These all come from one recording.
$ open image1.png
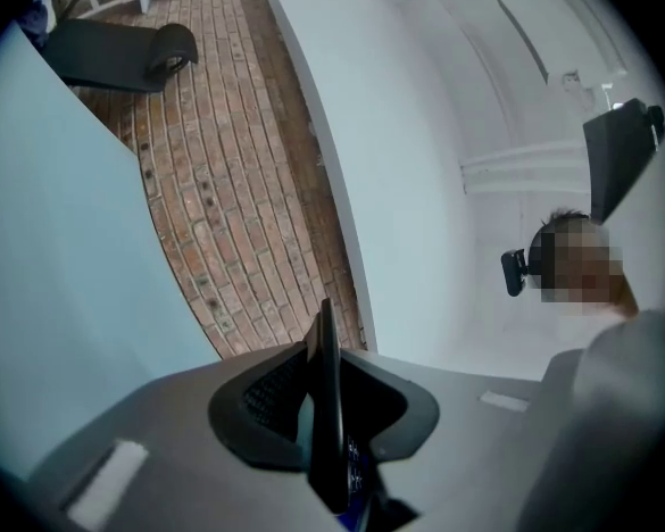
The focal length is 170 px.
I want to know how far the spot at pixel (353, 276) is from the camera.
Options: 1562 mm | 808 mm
808 mm
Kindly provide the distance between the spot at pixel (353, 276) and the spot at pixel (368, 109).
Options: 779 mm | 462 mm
779 mm
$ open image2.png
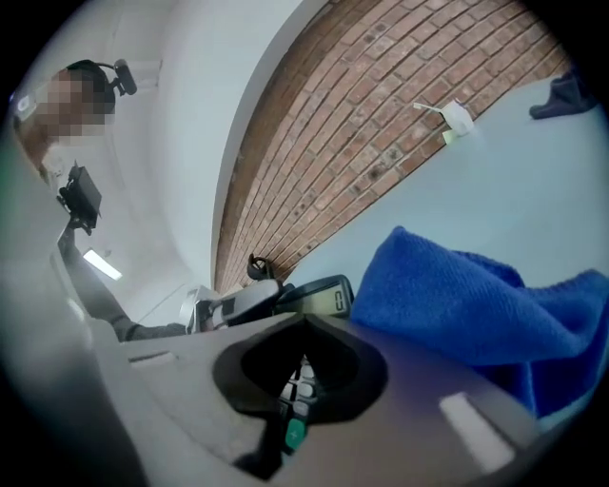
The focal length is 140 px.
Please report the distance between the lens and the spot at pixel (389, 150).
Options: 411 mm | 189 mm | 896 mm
411 mm
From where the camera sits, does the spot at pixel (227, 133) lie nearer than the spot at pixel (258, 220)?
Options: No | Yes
Yes
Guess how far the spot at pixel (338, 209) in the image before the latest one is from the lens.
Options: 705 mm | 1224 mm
705 mm
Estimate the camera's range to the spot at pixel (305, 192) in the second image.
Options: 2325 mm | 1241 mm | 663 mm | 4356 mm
663 mm
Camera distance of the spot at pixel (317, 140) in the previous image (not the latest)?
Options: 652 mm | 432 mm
652 mm
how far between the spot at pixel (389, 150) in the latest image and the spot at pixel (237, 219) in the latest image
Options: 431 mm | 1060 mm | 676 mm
1060 mm
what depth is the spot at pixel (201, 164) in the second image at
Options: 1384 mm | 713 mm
713 mm
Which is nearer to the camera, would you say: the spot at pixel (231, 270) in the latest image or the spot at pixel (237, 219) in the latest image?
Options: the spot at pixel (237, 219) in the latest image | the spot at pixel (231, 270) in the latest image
the spot at pixel (237, 219) in the latest image
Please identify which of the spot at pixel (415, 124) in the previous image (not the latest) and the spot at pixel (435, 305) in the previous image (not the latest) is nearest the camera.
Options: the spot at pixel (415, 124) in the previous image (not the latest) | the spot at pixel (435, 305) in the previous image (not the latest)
the spot at pixel (415, 124) in the previous image (not the latest)
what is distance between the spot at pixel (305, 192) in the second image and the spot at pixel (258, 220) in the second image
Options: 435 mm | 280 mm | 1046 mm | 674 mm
435 mm
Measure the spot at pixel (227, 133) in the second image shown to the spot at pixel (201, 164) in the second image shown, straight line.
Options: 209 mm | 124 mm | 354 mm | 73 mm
354 mm
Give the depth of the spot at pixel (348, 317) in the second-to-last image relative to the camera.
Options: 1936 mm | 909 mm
909 mm
